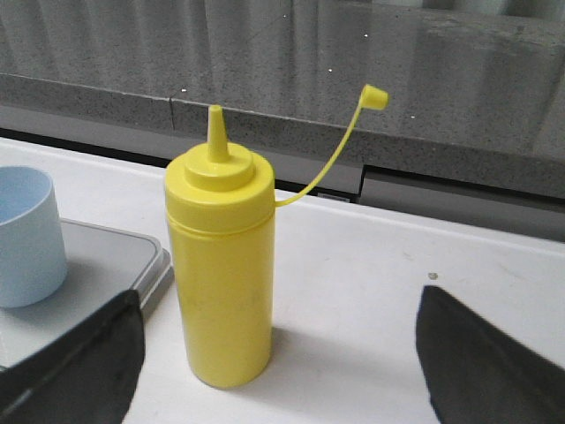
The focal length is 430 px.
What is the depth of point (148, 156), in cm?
55.9
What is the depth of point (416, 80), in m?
0.564
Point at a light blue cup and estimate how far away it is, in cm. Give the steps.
Pixel: (32, 247)
Endpoints: (33, 169), (33, 302)
Size in pixels = 302 - 169 = 133 px
Actual size ≈ 9.6 cm
Distance = focal length * actual size / size in pixels = 430 * 9.6 / 133 = 31.0 cm
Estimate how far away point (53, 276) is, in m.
0.321
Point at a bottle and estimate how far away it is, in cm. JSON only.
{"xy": [221, 183], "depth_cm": 22.0}
